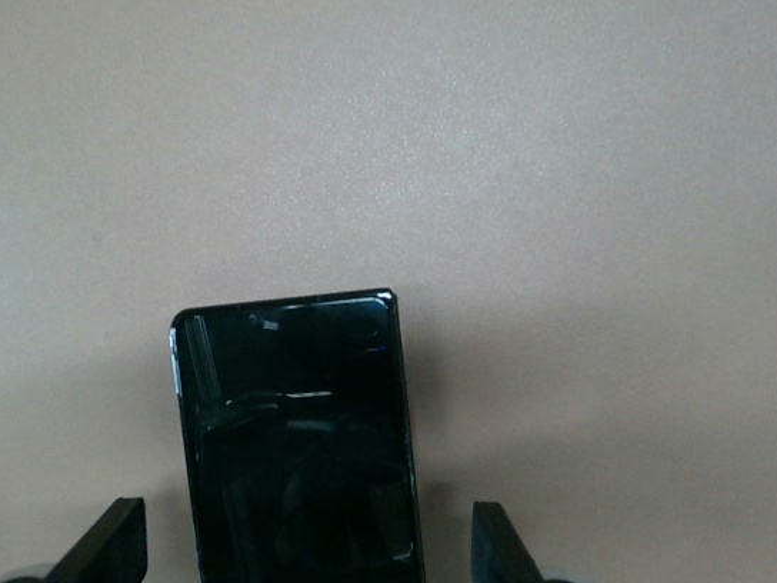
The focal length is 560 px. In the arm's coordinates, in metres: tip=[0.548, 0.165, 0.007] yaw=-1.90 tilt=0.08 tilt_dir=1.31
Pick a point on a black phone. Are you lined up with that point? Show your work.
Black phone: at (292, 383)
Spot straight below the gripper: (311, 511)
Offset right in the image: about -0.005 m
Offset up in the image: about 0.039 m
Image right, in the arm's axes = (cos(yaw), sin(yaw)) = (cos(-1.90), sin(-1.90)) = (-0.323, -0.946)
Image up, in the arm's axes = (-sin(yaw), cos(yaw)) = (0.946, -0.323)
Move = offset right * image right + offset up * image up = -0.005 * (-0.323, -0.946) + 0.039 * (0.946, -0.323) = (0.039, -0.008) m
Target = tip + move = (0.548, 0.165) + (0.039, -0.008) = (0.587, 0.157) m
Length of the move = sqrt(0.039^2 + (-0.008)^2) = 0.040 m
Lined up (within 0.02 m)? 0.040 >= 0.02, so no
